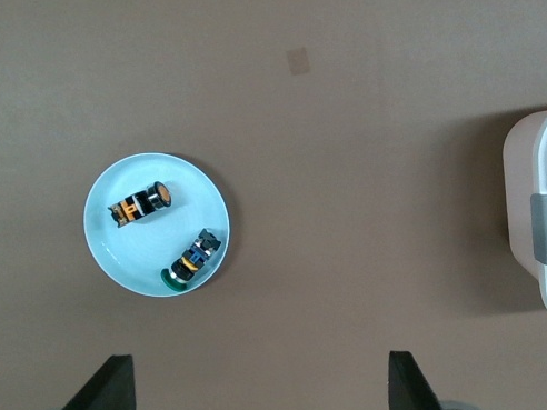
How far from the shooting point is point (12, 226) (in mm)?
582

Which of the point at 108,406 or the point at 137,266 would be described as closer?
the point at 108,406

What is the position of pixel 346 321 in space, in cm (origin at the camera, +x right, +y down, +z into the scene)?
(9.6, 15.3, 56.4)

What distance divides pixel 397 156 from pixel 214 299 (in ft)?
0.983

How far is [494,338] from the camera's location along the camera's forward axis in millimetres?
550

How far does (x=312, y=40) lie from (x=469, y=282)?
0.359m

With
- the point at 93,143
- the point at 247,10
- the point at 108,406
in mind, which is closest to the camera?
the point at 108,406

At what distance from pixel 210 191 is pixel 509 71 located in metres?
0.386

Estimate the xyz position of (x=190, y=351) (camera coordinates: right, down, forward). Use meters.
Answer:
(-0.112, 0.199, 0.592)

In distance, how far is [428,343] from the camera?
56.0 centimetres

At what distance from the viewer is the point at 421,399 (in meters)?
0.116

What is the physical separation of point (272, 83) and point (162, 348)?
38.1cm

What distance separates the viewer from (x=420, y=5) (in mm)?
485

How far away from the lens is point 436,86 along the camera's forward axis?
0.500 meters

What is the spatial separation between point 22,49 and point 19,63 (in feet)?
0.060

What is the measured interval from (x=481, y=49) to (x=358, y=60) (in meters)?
0.144

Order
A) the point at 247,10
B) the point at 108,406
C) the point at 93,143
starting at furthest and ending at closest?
the point at 93,143 > the point at 247,10 > the point at 108,406

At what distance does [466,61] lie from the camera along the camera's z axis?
0.491 metres

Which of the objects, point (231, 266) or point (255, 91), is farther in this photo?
point (231, 266)

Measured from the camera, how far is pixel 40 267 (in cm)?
58.9

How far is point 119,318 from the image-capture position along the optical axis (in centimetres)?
59.3

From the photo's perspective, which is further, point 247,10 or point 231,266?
point 231,266

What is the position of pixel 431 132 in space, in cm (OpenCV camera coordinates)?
(19.1, -8.7, 51.0)
